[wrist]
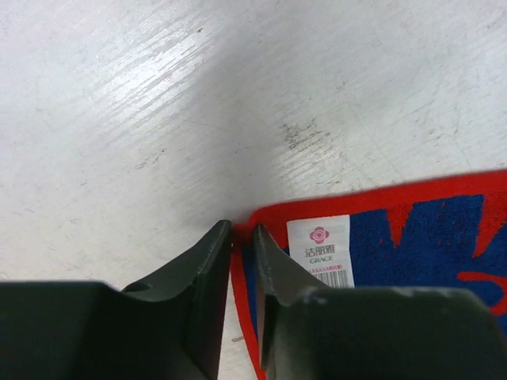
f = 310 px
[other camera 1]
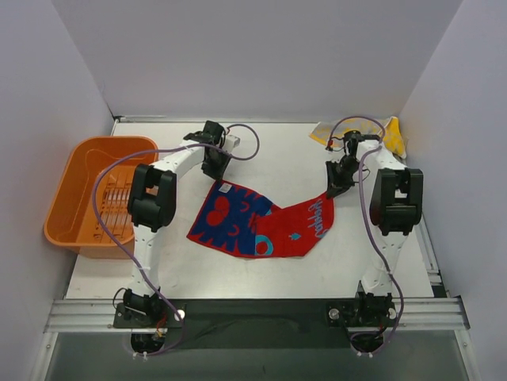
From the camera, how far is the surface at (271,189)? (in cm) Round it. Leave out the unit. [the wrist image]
14
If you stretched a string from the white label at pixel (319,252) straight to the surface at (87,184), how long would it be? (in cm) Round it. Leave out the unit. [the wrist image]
12
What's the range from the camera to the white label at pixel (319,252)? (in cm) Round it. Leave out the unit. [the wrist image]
16
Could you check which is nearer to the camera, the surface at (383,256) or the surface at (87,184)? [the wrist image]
surface at (87,184)
